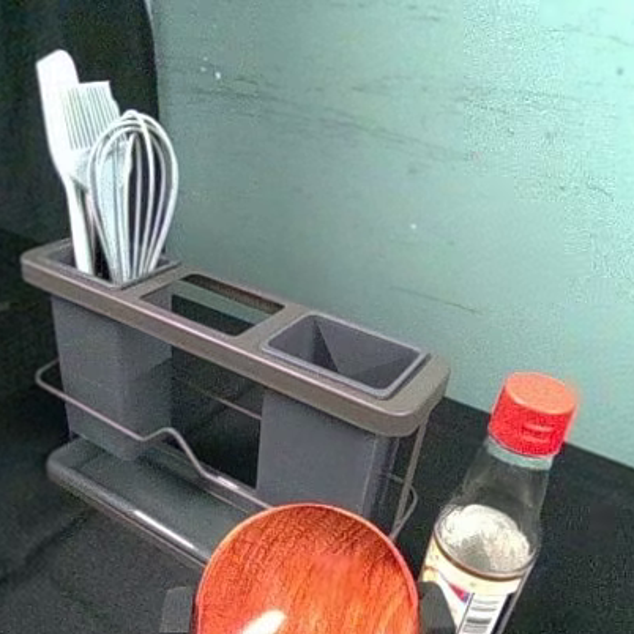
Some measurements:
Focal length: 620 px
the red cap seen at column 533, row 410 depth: 24.1 cm
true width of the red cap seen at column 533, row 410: 3.0 cm
